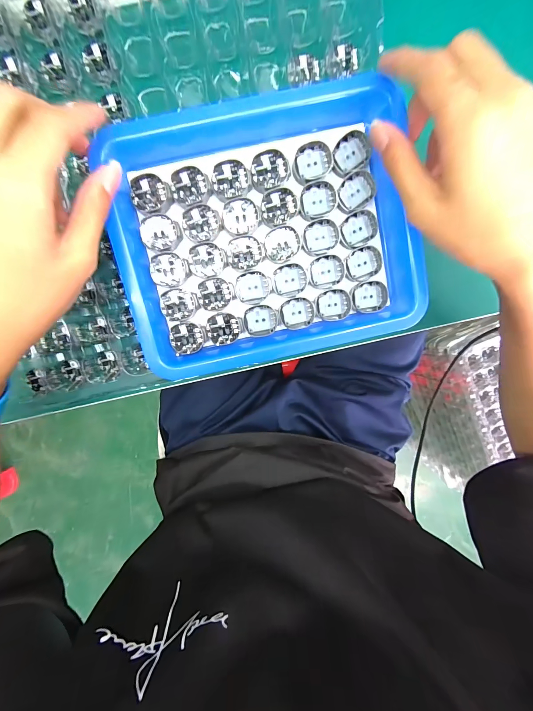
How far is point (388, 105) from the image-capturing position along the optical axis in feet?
0.654

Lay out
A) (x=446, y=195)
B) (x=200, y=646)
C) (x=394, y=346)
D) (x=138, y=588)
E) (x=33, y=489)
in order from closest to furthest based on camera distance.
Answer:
(x=446, y=195)
(x=200, y=646)
(x=138, y=588)
(x=394, y=346)
(x=33, y=489)

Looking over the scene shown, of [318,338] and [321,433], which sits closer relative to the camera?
[318,338]

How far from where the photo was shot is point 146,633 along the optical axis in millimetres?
215

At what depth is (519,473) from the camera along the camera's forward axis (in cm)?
25.1

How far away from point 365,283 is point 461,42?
0.464 ft

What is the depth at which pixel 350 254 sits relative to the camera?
228 millimetres

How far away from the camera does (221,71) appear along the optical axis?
0.227 m

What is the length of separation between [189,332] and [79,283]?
0.257 feet

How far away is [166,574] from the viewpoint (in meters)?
0.261

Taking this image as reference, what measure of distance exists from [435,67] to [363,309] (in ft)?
0.472

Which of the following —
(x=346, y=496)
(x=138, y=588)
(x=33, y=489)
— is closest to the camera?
(x=138, y=588)

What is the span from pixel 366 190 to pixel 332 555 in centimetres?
29.2

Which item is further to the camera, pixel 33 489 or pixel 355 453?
pixel 33 489

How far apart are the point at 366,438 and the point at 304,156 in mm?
324

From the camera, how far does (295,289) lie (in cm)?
23.0

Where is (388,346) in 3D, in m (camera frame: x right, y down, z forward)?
(0.154, -0.011, 0.364)

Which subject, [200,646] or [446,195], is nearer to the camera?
[446,195]

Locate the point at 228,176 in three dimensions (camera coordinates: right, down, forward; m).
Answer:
(-0.028, -0.131, 0.212)

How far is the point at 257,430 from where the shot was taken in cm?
38.9

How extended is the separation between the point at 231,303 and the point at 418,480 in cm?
109.9

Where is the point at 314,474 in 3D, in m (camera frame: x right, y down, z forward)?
(0.056, 0.139, 0.339)

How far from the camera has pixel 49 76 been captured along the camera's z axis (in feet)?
0.707
